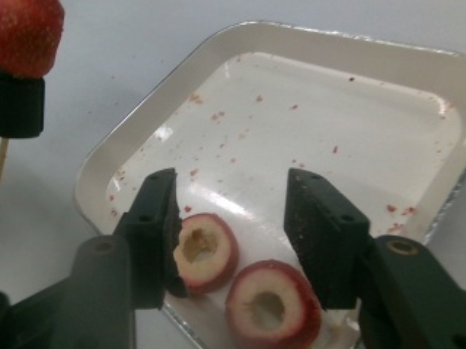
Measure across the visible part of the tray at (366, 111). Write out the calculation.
True size ≈ 15.7 cm
Edge pixels: (120, 122), (462, 180)
Size in the image = √((462 − 120)² + (180 − 122)²) = 347 px
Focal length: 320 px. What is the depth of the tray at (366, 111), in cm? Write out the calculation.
Depth = focal length × true size ÷ size in the image = 320 × 15.7 ÷ 347 = 14.5 cm
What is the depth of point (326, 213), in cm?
7.3
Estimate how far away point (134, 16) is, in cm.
29.8
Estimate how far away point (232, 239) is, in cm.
11.8
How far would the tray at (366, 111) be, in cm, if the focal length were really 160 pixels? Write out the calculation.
Depth = focal length × true size ÷ size in the image = 160 × 15.7 ÷ 347 = 7.2 cm
